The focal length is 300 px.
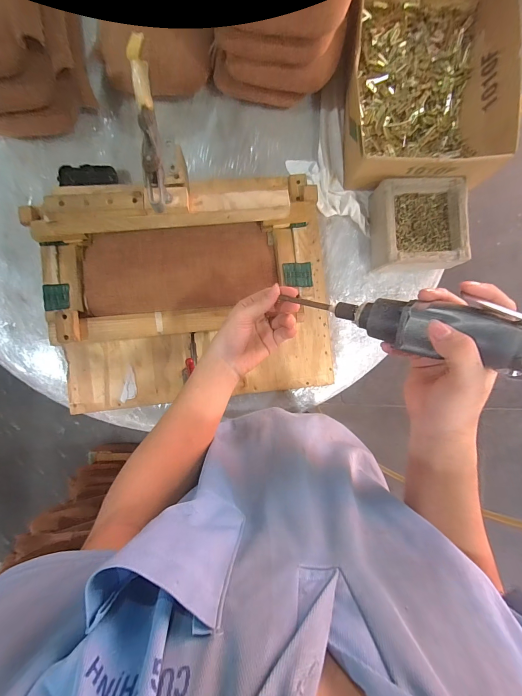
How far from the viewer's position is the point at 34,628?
20.1 centimetres

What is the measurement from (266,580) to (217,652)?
0.138 feet

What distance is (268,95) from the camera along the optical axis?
0.59m

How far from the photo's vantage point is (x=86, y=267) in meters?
0.57

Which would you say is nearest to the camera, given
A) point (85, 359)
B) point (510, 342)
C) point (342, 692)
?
point (342, 692)

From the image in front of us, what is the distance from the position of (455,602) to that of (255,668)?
135 mm

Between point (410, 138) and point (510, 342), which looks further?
point (410, 138)

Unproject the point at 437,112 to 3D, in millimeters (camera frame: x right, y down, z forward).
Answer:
(379, -505, 651)

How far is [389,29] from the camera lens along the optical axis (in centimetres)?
62.1

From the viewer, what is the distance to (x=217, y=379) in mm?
403

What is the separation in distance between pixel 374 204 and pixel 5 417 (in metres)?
1.71

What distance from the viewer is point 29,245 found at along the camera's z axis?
0.62m

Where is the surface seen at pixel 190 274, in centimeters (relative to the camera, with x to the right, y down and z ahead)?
(-13.0, -13.6, 56.3)

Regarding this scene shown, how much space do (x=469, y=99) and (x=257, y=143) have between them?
1.523 feet

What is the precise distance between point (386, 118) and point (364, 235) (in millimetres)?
249

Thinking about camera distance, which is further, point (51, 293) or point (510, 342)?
point (51, 293)

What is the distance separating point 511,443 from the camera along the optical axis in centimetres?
145.5

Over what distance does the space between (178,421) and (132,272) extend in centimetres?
32.9

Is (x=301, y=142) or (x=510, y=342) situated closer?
(x=510, y=342)

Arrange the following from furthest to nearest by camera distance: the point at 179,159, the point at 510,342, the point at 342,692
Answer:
1. the point at 179,159
2. the point at 510,342
3. the point at 342,692

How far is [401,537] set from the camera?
253 millimetres

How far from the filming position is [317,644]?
14.9cm

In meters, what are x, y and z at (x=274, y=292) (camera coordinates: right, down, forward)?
(0.017, -0.071, 0.392)
